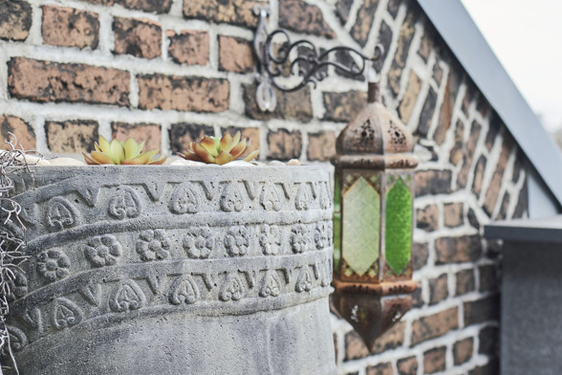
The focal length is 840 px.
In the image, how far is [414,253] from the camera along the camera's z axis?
249 centimetres

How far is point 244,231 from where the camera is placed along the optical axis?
979 millimetres

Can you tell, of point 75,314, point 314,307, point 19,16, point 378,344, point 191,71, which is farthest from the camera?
point 378,344

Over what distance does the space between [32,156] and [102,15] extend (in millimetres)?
647

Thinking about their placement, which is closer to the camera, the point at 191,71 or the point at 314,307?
the point at 314,307

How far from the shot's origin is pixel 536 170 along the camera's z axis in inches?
120

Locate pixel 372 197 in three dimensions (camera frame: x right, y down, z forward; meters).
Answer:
(0.18, 0.02, 1.68)

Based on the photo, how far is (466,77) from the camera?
269 cm

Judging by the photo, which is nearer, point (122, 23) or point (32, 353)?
point (32, 353)

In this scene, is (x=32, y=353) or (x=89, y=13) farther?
(x=89, y=13)

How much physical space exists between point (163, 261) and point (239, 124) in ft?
3.35

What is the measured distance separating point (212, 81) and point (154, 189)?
964 mm

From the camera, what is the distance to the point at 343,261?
1.71m

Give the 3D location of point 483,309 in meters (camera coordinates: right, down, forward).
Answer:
(0.68, 0.41, 2.84)

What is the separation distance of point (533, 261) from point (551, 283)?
0.09 meters

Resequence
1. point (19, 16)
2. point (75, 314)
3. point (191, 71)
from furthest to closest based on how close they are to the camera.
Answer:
1. point (191, 71)
2. point (19, 16)
3. point (75, 314)

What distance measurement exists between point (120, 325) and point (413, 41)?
69.0 inches

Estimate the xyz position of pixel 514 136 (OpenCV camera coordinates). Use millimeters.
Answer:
(804, -176, 2866)

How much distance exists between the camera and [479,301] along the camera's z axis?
282 cm

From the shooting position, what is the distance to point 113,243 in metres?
0.91

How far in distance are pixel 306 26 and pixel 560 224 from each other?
120 centimetres

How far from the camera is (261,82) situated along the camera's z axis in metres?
1.96

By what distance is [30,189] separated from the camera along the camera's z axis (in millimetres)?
915
